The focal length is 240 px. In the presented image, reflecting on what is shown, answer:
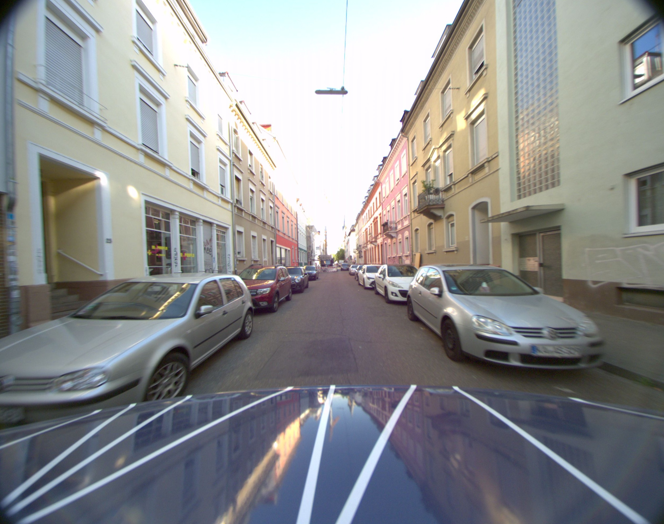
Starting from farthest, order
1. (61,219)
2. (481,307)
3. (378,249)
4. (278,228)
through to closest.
1. (378,249)
2. (278,228)
3. (61,219)
4. (481,307)

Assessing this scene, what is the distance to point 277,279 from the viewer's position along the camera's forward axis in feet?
28.3

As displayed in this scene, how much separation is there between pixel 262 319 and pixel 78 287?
15.4ft

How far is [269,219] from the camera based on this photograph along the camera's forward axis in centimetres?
2181

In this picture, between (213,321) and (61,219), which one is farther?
(61,219)

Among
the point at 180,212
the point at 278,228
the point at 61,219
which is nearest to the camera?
the point at 61,219

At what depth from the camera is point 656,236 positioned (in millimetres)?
4478

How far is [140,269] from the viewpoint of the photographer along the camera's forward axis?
7319mm

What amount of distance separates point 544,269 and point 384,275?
16.1 ft

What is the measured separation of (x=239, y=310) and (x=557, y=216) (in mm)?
8321

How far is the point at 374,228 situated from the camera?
36587 mm

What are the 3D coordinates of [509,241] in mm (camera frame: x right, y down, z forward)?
(6075, -678, 8147)

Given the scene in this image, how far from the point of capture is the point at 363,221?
5041cm

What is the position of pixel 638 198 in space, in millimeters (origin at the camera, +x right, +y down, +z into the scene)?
(6138, -1274, 4774)

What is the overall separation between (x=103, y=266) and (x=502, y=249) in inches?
480

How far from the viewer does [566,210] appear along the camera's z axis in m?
6.08

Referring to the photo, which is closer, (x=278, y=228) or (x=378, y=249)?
(x=278, y=228)

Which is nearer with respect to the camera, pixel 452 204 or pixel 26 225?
pixel 26 225

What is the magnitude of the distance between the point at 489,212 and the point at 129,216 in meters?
12.3

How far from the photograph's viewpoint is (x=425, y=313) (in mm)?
4724

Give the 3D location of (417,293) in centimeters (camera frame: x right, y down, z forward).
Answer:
(200, 75, 559)

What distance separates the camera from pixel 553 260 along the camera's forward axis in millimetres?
6709

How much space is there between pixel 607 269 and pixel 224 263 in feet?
48.5
